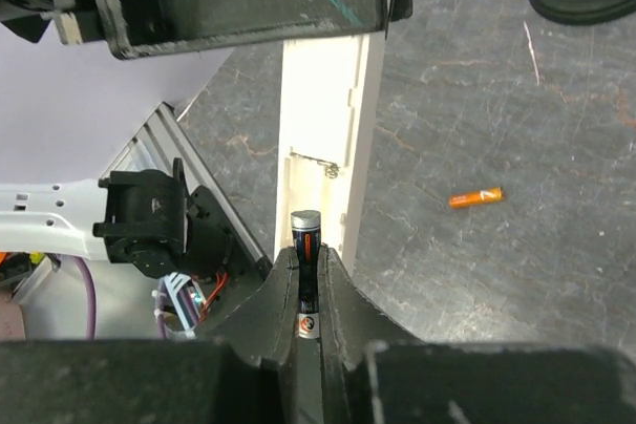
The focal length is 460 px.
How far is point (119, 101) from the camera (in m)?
0.676
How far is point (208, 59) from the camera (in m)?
0.685
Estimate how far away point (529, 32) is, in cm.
40.5
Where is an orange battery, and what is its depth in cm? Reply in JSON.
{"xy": [488, 195], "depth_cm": 36.6}
